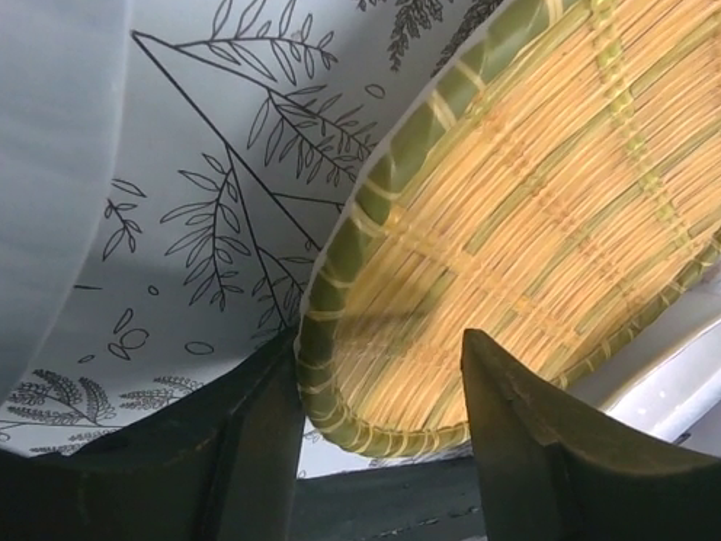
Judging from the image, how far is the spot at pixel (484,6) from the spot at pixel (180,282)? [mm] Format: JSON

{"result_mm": 81}

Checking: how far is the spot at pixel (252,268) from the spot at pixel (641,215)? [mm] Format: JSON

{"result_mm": 118}

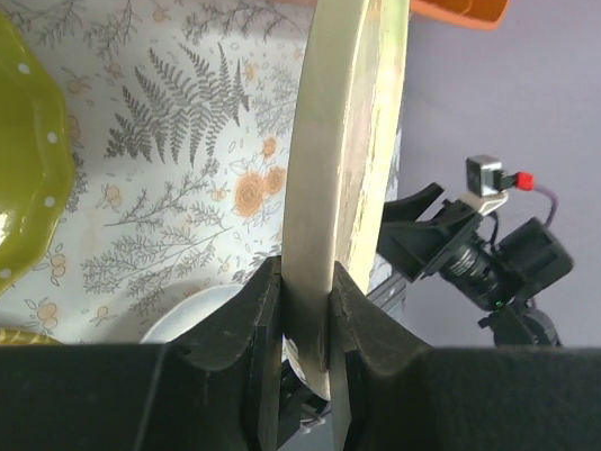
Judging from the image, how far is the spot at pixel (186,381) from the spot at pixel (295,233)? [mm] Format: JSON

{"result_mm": 73}

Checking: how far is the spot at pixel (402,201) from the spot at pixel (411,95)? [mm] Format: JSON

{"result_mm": 301}

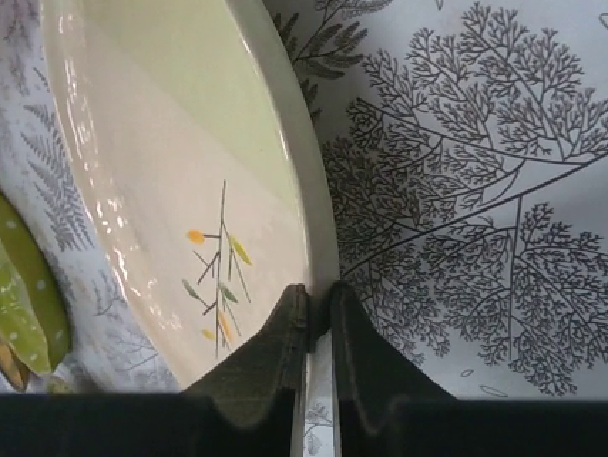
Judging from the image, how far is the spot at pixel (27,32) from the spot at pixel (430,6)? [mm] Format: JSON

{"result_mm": 253}

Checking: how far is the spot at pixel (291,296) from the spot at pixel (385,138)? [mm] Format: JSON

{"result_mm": 59}

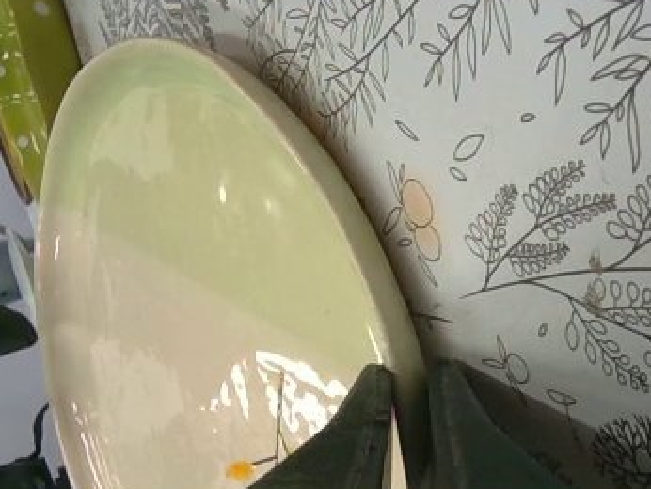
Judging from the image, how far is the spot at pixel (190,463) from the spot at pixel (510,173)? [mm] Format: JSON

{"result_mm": 184}

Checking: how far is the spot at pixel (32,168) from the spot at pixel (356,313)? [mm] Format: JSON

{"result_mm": 398}

